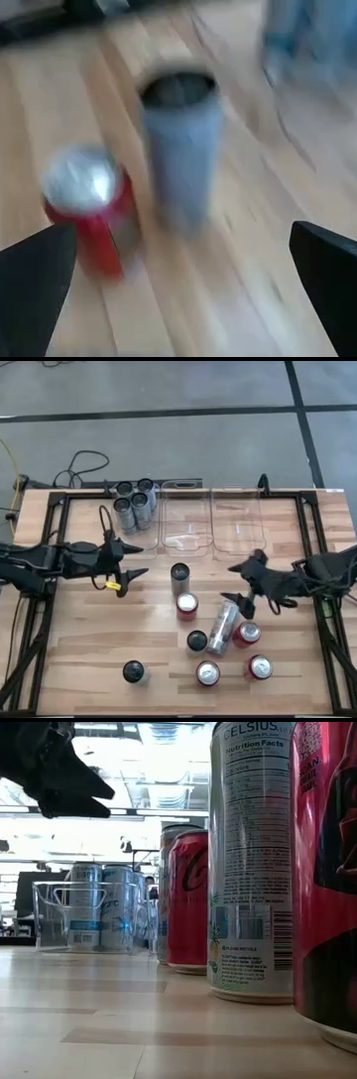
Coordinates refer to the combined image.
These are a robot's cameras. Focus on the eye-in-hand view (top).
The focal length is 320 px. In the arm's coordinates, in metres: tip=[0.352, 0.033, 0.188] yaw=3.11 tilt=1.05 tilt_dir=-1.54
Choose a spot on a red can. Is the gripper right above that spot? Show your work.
Red can: at (88, 208)
Where the gripper would land: (195, 356)
Gap right in the image ≈ -0.062 m
Gap up in the image ≈ 0.064 m
Image right, in the arm's axes = (cos(yaw), sin(yaw)) = (cos(3.11), sin(3.11)) = (-1.000, 0.032)
Image up, in the arm's axes = (-sin(yaw), cos(yaw)) = (-0.032, -1.000)
Move = gap right × image right + gap up × image up = -0.062 × (-1.000, 0.032) + 0.064 × (-0.032, -1.000) = (0.060, -0.066) m
Goal = tip + move = (0.352, 0.033) + (0.060, -0.066) = (0.412, -0.033) m
Length of the move = √(0.060² + (-0.066)²) = 0.089 m
Lined up (within 0.02 m)? 0.089 ≥ 0.02, so no
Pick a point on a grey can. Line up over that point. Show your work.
Grey can: at (180, 148)
Where the gripper would land: (195, 356)
Gap right in the image ≈ 0.000 m
Gap up in the image ≈ 0.102 m
Image right, in the arm's axes = (cos(yaw), sin(yaw)) = (cos(3.11), sin(3.11)) = (-1.000, 0.032)
Image up, in the arm's axes = (-sin(yaw), cos(yaw)) = (-0.032, -1.000)
Move = gap right × image right + gap up × image up = 0.000 × (-1.000, 0.032) + 0.102 × (-0.032, -1.000) = (-0.003, -0.102) m
Goal = tip + move = (0.352, 0.033) + (-0.003, -0.102) = (0.349, -0.069) m
Length of the move = √((-0.003)² + (-0.102)²) = 0.102 m
Lined up before the move (within 0.02 m)? 0.102 ≥ 0.02, so no
